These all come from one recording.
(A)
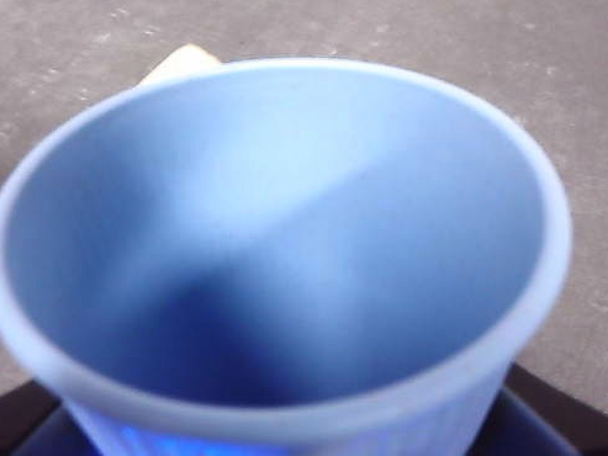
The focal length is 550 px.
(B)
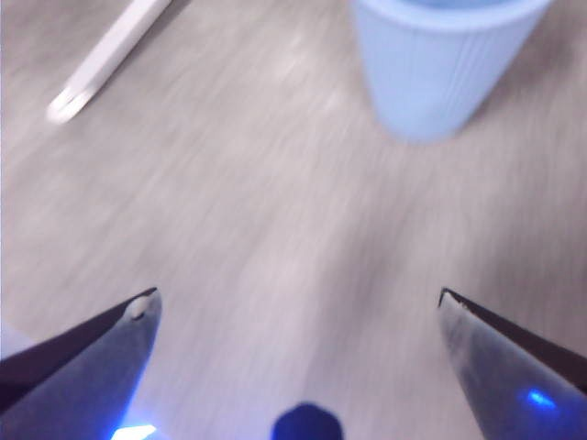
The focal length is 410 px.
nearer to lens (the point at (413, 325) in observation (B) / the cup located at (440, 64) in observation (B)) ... The cup located at (440, 64) in observation (B).
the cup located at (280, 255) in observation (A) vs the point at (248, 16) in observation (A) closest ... The cup located at (280, 255) in observation (A).
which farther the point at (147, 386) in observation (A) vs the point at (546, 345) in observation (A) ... The point at (546, 345) in observation (A).
